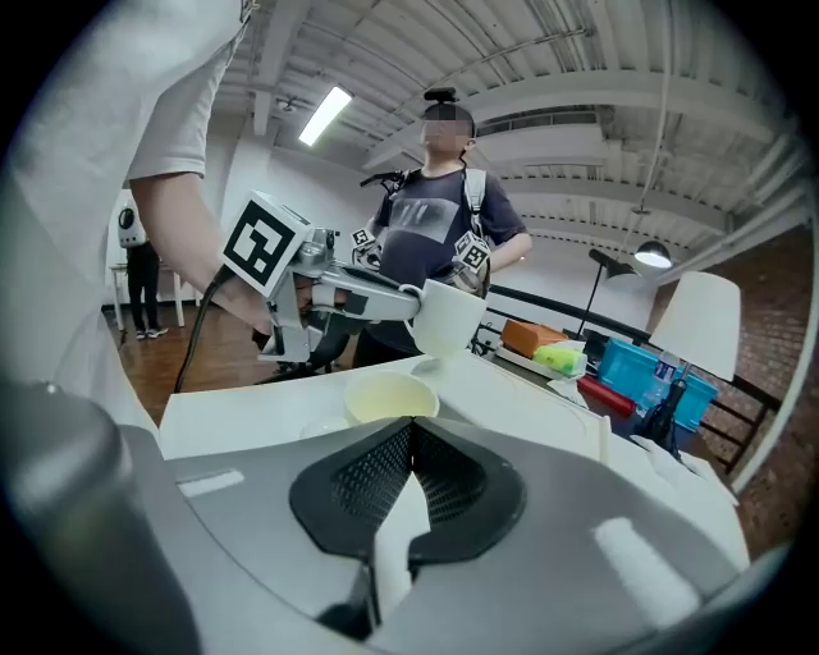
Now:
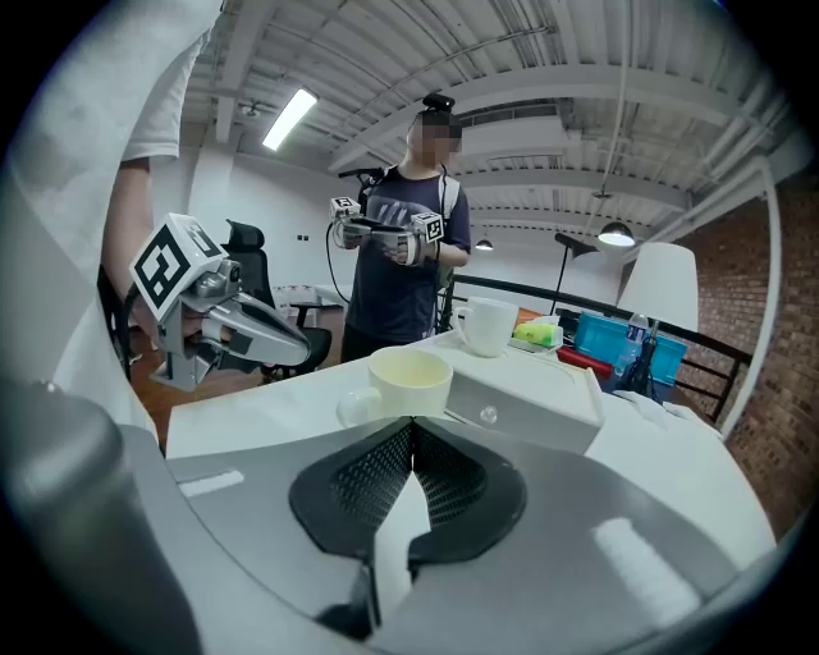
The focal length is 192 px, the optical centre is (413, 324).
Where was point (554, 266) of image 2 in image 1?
[587, 284]
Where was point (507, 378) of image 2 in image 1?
[505, 419]
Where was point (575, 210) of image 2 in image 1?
[612, 225]
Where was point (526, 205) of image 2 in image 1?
[562, 215]
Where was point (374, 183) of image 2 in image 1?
[398, 188]
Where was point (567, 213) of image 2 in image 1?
[604, 227]
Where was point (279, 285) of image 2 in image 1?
hidden
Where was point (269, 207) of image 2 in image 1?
[303, 202]
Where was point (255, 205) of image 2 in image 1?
[290, 198]
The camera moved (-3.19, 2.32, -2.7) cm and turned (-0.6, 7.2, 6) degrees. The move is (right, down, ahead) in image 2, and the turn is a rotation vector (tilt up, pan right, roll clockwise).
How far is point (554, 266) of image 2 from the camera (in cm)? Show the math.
Same point in image 1: (587, 284)
Lens distortion: too large to triangulate
Depth ≈ 408.5 cm
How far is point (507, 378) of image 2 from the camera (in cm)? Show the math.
Same point in image 1: (505, 419)
Lens distortion: too large to triangulate
Depth ≈ 21.9 cm
